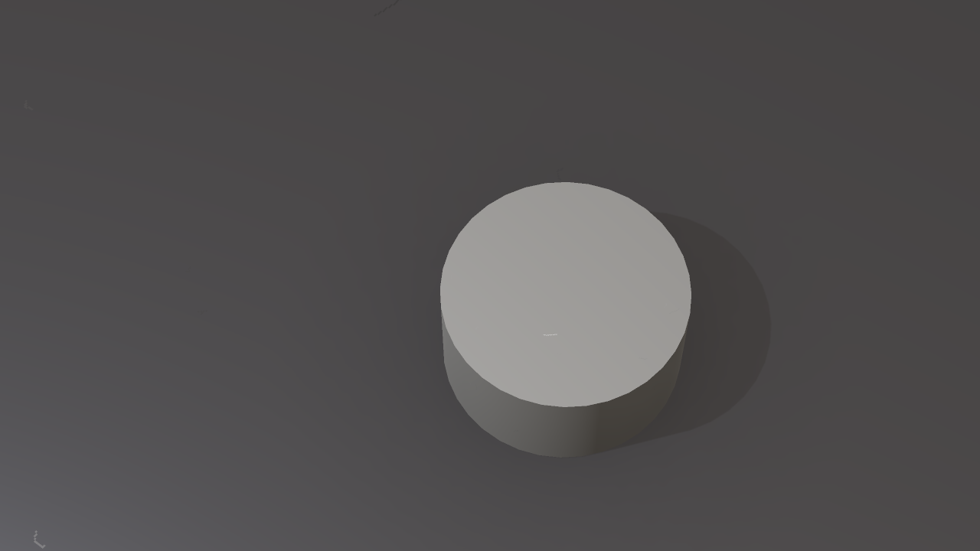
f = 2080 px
What depth does the camera see the cap at (564, 318) at?
A: 43.1 cm
B: 29.3 cm
C: 63.5 cm
A
How far into the scene is pixel (260, 474), counting from the camera?
A: 44.6 cm
B: 10.7 cm
C: 5.2 cm
D: 21.8 cm
A
How far does pixel (171, 65) lie from the point of view of this shot?
A: 49.3 cm
B: 24.8 cm
C: 34.9 cm
A
